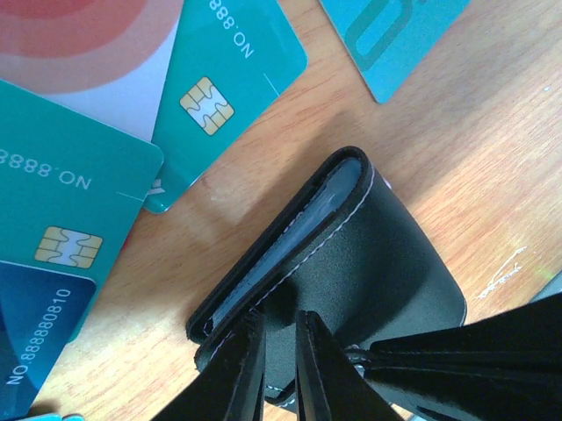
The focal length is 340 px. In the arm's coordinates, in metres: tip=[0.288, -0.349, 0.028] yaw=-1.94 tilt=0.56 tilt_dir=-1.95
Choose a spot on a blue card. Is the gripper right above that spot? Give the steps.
Blue card: pixel (44, 303)
Going straight down, the gripper lands at: (274, 322)
Error right in the picture ≈ -0.052 m
Error up in the picture ≈ 0.020 m
Picture right, in the arm's axes = (cos(yaw), sin(yaw)) = (cos(-1.94), sin(-1.94)) = (-0.361, -0.933)
Picture up, in the arm's axes = (-sin(yaw), cos(yaw)) = (0.933, -0.361)
Move = error right × picture right + error up × picture up = -0.052 × (-0.361, -0.933) + 0.020 × (0.933, -0.361) = (0.037, 0.041) m
Target = tip + move = (0.288, -0.349) + (0.037, 0.041) = (0.325, -0.308) m
Length of the move = √(0.037² + 0.041²) = 0.055 m
Lined up (within 0.02 m)? 0.055 ≥ 0.02, so no
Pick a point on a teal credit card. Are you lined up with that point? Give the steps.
Teal credit card: pixel (239, 54)
Going straight down, the gripper lands at: (274, 322)
Error right in the picture ≈ -0.002 m
Error up in the picture ≈ 0.069 m
Picture right, in the arm's axes = (cos(yaw), sin(yaw)) = (cos(-1.94), sin(-1.94)) = (-0.361, -0.933)
Picture up, in the arm's axes = (-sin(yaw), cos(yaw)) = (0.933, -0.361)
Move = error right × picture right + error up × picture up = -0.002 × (-0.361, -0.933) + 0.069 × (0.933, -0.361) = (0.065, -0.023) m
Target = tip + move = (0.288, -0.349) + (0.065, -0.023) = (0.353, -0.372) m
Length of the move = √(0.065² + (-0.023)²) = 0.069 m
Lined up (within 0.02 m)? 0.069 ≥ 0.02, so no
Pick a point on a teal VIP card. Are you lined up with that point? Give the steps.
Teal VIP card: pixel (76, 177)
Going straight down, the gripper lands at: (274, 322)
Error right in the picture ≈ -0.039 m
Error up in the picture ≈ 0.047 m
Picture right, in the arm's axes = (cos(yaw), sin(yaw)) = (cos(-1.94), sin(-1.94)) = (-0.361, -0.933)
Picture up, in the arm's axes = (-sin(yaw), cos(yaw)) = (0.933, -0.361)
Move = error right × picture right + error up × picture up = -0.039 × (-0.361, -0.933) + 0.047 × (0.933, -0.361) = (0.058, 0.019) m
Target = tip + move = (0.288, -0.349) + (0.058, 0.019) = (0.346, -0.330) m
Length of the move = √(0.058² + 0.019²) = 0.061 m
Lined up (within 0.02 m)? 0.061 ≥ 0.02, so no
